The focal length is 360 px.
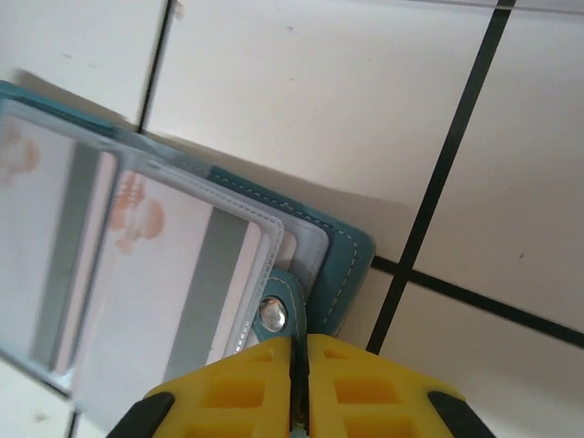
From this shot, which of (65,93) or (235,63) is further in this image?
(65,93)

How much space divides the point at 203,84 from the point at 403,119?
65mm

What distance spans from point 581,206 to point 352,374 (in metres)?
0.071

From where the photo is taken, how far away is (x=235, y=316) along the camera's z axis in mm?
106

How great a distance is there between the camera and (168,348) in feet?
0.377

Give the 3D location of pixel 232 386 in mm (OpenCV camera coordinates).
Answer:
(-12, 32, 70)

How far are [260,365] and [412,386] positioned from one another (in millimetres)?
30

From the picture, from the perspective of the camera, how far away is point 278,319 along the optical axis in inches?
3.98

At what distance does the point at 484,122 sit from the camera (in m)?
0.094

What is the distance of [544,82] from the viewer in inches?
3.50

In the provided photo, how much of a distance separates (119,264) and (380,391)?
0.300 ft

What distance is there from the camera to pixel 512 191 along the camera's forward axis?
0.305 feet

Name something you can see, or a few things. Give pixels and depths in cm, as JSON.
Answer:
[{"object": "round silver snap", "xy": [272, 312], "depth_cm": 10.2}]

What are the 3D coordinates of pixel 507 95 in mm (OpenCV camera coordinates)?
(55, -33, 92)

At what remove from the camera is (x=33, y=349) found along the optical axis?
0.476 ft

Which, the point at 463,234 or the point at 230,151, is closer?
the point at 463,234

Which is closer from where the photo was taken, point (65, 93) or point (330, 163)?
point (330, 163)

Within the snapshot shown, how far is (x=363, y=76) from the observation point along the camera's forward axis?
0.336 feet
